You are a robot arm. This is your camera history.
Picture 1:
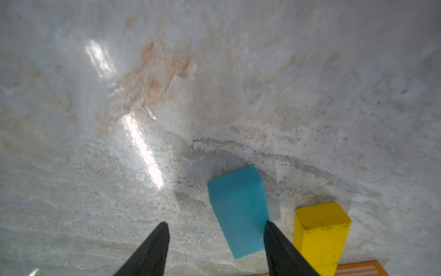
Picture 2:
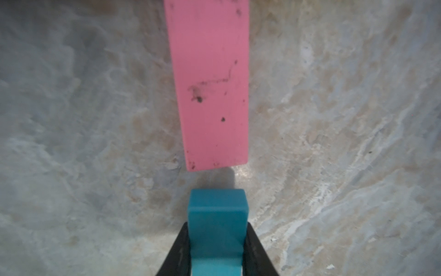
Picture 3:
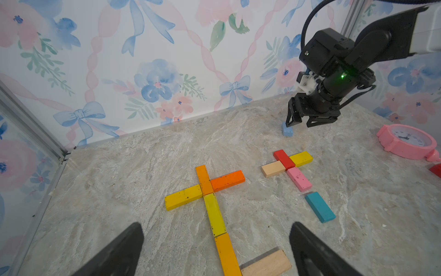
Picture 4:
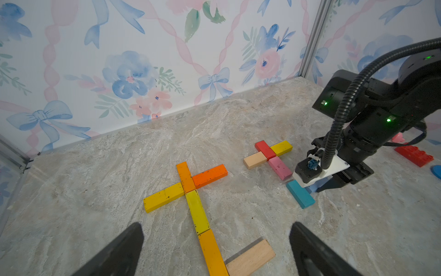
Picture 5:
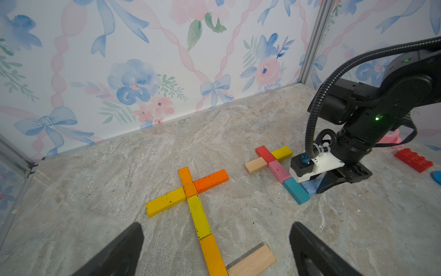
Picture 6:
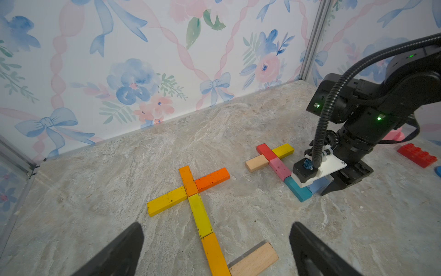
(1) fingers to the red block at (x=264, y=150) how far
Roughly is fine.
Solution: approx 39 cm
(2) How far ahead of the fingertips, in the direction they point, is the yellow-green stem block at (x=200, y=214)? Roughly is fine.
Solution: Approx. 17 cm.
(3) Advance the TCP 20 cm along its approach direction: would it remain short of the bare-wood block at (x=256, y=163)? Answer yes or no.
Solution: yes
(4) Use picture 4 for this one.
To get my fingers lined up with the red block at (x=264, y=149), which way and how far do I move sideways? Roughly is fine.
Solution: Roughly 14 cm to the right for the red block at (x=264, y=149).
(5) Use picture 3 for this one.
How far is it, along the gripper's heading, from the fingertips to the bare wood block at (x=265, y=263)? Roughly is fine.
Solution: Looks like 9 cm.
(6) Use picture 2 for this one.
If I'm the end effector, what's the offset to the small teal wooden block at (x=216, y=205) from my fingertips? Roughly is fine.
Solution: Looks like 0 cm to the left, 3 cm up and 1 cm back.
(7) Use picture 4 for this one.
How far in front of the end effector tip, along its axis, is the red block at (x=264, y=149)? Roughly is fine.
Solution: The red block at (x=264, y=149): 33 cm.
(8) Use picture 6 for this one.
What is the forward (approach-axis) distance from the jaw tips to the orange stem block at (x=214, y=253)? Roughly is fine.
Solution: The orange stem block at (x=214, y=253): 10 cm.
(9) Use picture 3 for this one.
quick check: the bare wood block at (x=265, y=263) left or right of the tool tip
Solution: I'd say right.
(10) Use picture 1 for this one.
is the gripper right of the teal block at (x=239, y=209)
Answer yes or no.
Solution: no
